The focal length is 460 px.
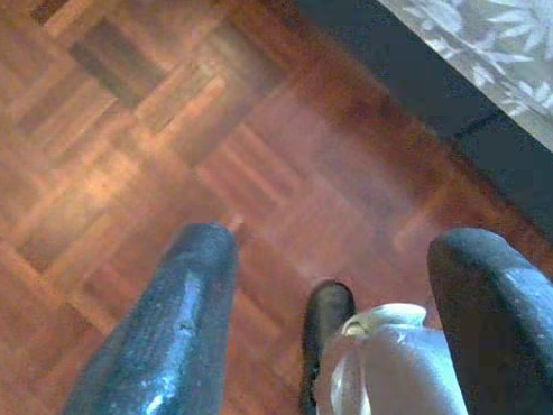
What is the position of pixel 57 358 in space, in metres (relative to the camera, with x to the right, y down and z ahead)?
(-0.311, 0.216, 0.644)

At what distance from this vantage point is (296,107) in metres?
0.700

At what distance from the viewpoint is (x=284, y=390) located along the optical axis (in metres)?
0.650

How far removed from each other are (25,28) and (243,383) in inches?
24.55

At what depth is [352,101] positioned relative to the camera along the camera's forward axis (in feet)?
2.305

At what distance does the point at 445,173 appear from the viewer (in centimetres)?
69.0

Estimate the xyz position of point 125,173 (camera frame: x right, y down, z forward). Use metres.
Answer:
(-0.225, -0.050, 0.681)

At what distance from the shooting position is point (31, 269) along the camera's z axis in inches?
25.94

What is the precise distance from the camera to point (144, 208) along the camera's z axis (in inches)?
26.55

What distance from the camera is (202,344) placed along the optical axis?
0.066m

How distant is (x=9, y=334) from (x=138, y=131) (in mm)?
344

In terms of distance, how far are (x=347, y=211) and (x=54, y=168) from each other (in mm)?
440

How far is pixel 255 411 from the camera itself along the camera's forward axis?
0.647 metres

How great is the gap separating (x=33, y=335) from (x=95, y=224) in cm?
17.9

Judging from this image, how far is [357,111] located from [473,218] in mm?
247

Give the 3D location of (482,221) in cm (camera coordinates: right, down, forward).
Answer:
(32.2, 2.2, 68.0)

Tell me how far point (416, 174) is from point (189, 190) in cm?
35.0

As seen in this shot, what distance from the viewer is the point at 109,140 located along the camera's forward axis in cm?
68.6
